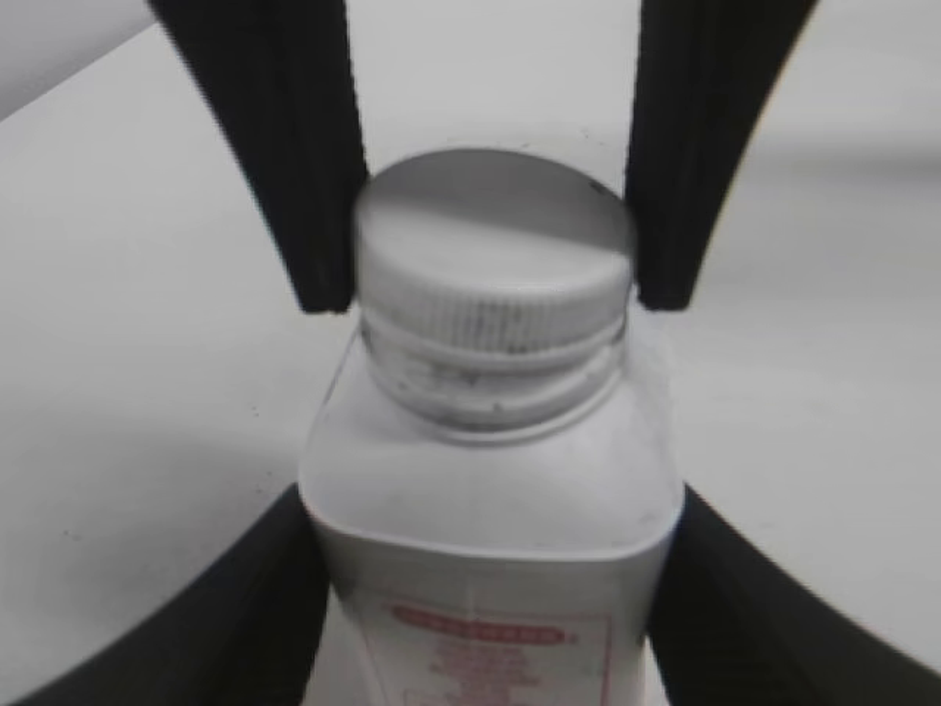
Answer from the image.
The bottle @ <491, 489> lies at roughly 90 millimetres from the camera.
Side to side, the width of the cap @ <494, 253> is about 32 millimetres.
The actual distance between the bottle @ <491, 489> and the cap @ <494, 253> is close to 30 millimetres.
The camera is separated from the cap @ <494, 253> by 82 millimetres.
